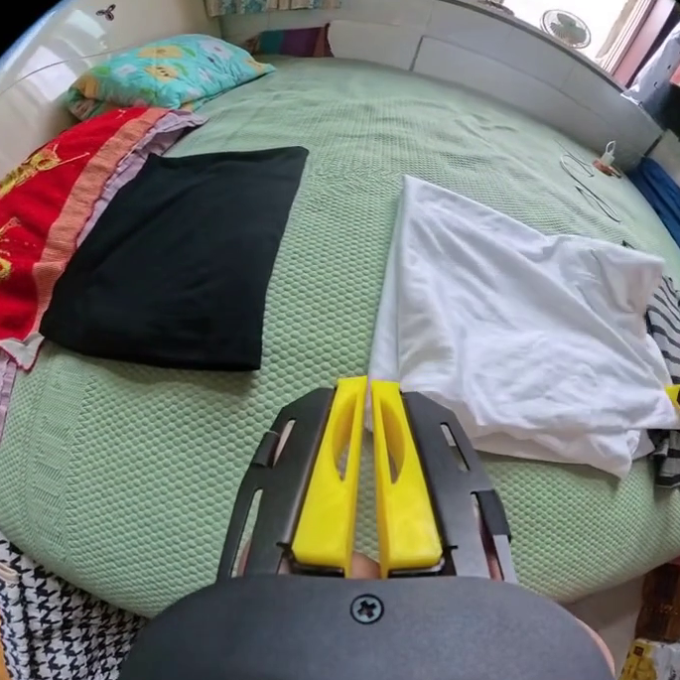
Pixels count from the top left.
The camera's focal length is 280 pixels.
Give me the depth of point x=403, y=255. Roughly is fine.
9 inches
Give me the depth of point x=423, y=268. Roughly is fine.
10 inches
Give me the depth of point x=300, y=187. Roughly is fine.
12 inches
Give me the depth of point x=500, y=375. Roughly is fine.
8 inches
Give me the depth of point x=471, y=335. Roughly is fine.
9 inches
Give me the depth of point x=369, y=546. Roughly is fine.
6 inches
